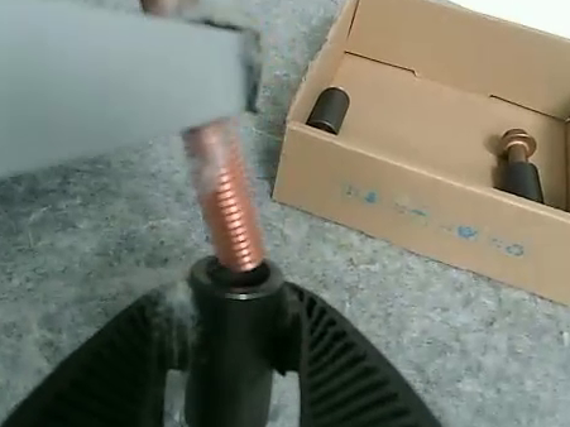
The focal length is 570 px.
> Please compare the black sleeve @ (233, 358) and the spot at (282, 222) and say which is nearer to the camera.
the black sleeve @ (233, 358)
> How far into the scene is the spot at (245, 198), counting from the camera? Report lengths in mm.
115 mm
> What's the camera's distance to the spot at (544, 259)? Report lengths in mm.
262 mm
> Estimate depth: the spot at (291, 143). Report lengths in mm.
261 mm
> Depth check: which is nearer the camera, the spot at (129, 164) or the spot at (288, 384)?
the spot at (288, 384)
